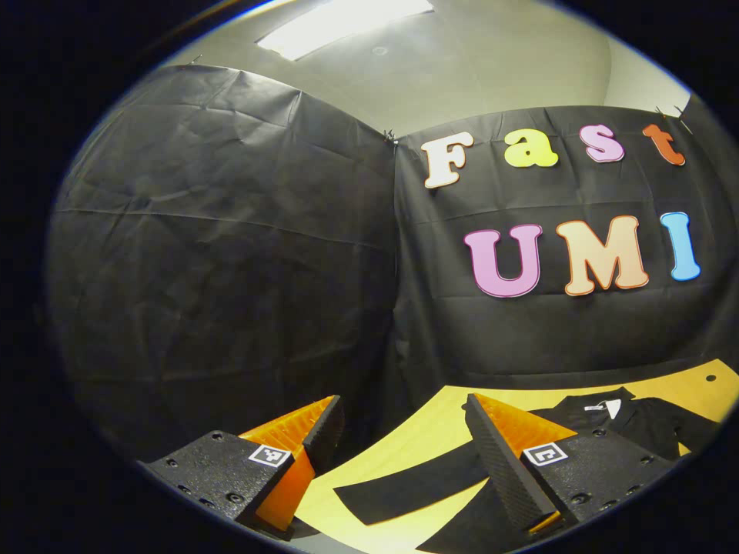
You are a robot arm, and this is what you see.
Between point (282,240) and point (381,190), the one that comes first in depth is point (282,240).
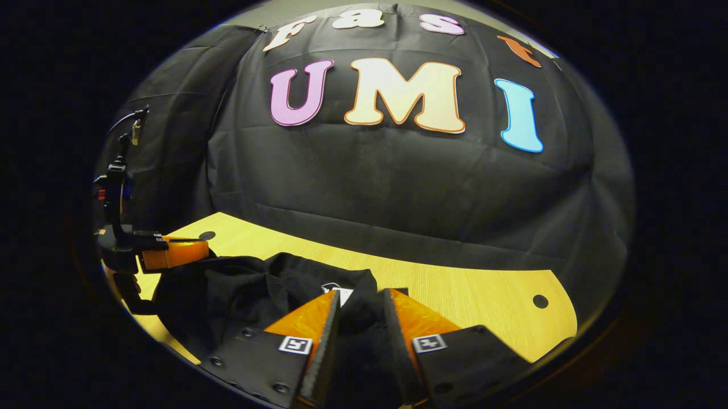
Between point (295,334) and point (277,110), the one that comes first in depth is point (295,334).
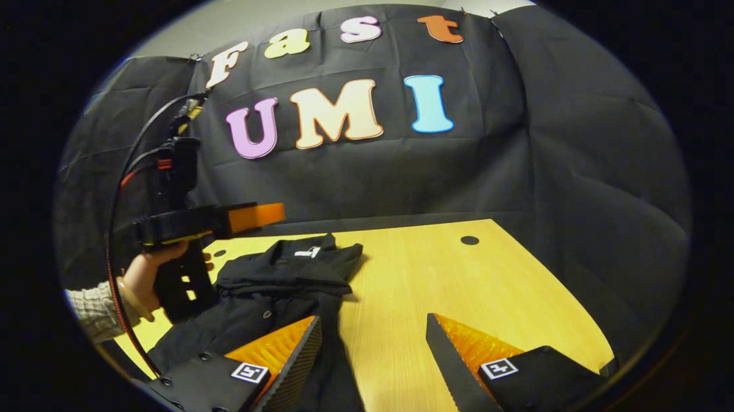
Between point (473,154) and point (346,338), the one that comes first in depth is point (346,338).
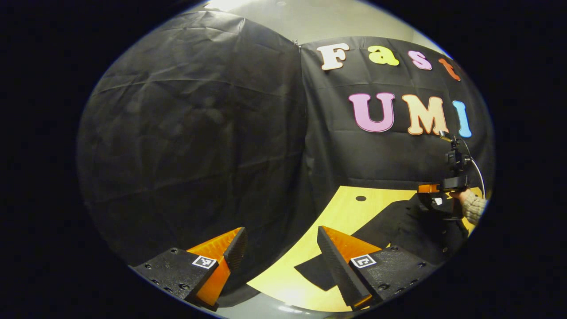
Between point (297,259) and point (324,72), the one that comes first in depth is point (297,259).
